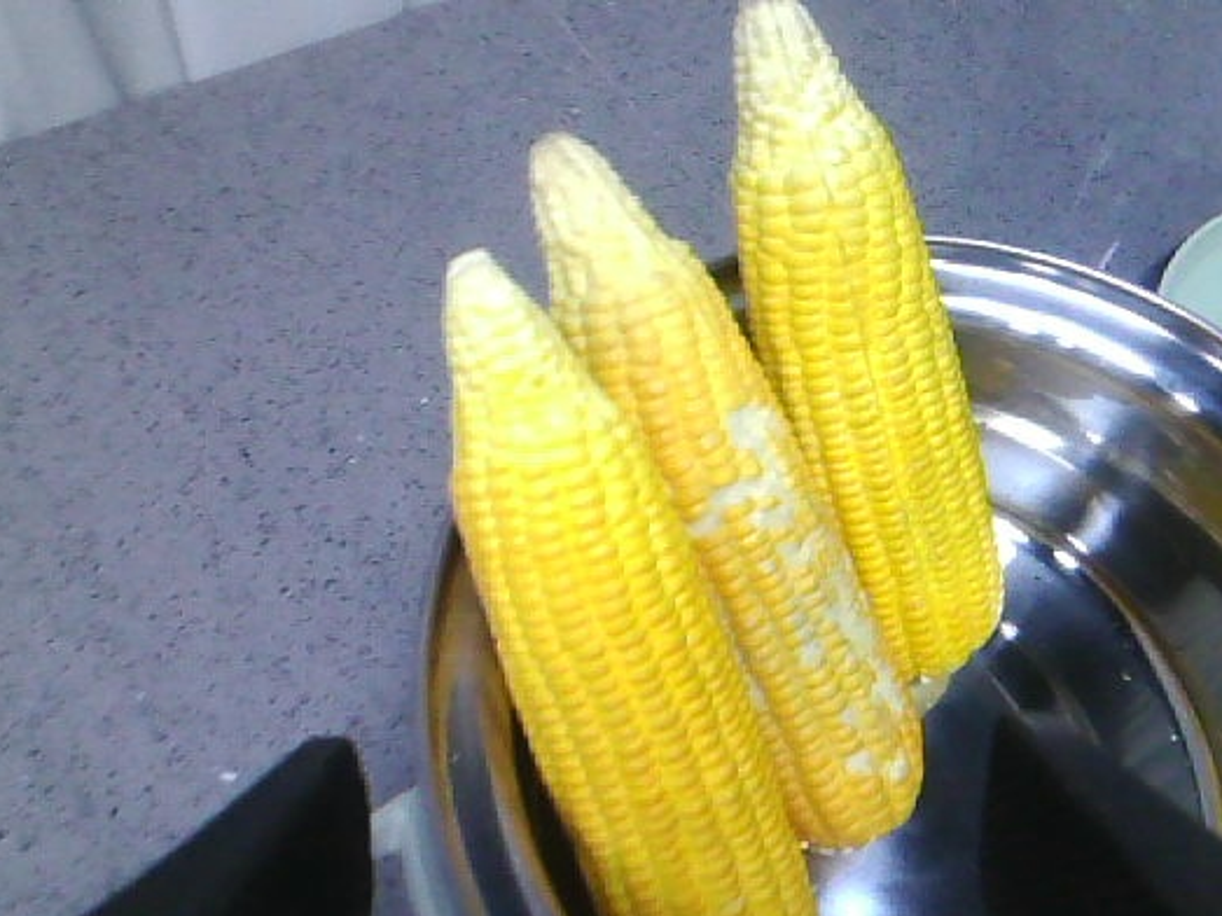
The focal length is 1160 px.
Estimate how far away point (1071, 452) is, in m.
0.327
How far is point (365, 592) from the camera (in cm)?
39.3
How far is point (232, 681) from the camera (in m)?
0.374
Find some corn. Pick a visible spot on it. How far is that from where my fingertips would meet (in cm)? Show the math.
Where the fingertips would meet: pixel (676, 803), depth ≈ 12.0 cm
Corn: pixel (611, 632), depth ≈ 22.7 cm
Forward = object depth − fingertip depth = 22.7 − 12.0 = 10.7 cm
Right of the fingertips ≈ -1.2 cm
Down from the fingertips ≈ -0.7 cm
Straight-line distance = √(forward² + right² + down²) = √(10.7² + (-1.2)² + (-0.7)²) = 10.8 cm
